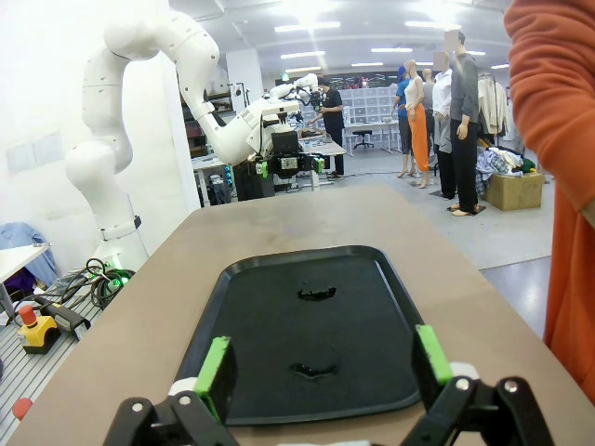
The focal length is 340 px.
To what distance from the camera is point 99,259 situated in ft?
2.515

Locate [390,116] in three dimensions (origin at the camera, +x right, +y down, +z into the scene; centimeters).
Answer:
(176.1, -207.9, 559.7)

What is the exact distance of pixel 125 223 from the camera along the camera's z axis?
81.2 centimetres

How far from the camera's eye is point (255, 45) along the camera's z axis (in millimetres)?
5094

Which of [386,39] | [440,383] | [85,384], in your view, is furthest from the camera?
[386,39]

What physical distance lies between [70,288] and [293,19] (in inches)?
186.86

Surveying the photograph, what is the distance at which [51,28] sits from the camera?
1.476 metres

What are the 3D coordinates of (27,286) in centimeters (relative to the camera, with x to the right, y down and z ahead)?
(-181.9, 36.4, 181.3)

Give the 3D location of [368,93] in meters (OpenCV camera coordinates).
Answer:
(1.338, -2.440, 5.446)

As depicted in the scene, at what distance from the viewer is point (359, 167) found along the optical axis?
5360 mm

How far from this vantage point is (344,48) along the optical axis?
5192mm

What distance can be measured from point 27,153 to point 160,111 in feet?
3.629

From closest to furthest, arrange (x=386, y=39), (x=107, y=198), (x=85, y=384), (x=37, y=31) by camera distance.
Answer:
(x=85, y=384) → (x=107, y=198) → (x=37, y=31) → (x=386, y=39)

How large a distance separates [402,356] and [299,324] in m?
0.127

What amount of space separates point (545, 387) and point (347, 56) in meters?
6.020

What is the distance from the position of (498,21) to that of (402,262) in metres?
5.443

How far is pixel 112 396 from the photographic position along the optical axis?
29.5 cm

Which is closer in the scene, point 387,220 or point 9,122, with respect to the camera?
point 387,220

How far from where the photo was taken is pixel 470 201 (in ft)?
9.681

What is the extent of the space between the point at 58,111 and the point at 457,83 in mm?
3110

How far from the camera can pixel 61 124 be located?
175.1 centimetres

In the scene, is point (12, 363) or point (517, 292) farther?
point (517, 292)

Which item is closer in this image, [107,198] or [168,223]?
[107,198]
